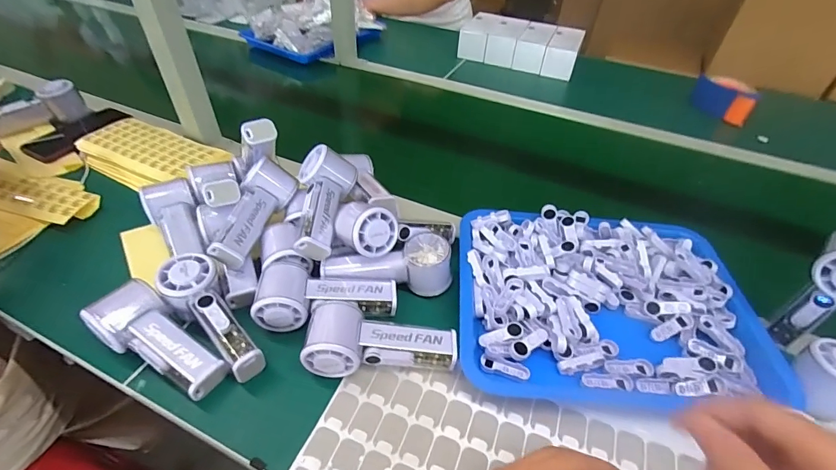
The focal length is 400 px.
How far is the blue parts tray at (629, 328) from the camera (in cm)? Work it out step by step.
Edge pixels: (459, 358), (801, 384)
Actual span ≈ 40.3 cm
Span in pixels = √((801 − 459)² + (384 − 358)²) = 343 px
Distance from the camera = focal length × actual span / span in pixels = 400 × 40.3 / 343 = 47.0 cm
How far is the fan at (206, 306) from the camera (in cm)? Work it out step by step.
Edge pixels: (168, 259), (265, 366)
Actual span ≈ 15.4 cm
Span in pixels = √((265 − 168)² + (366 − 259)²) = 144 px
Distance from the camera = focal length × actual span / span in pixels = 400 × 15.4 / 144 = 42.8 cm
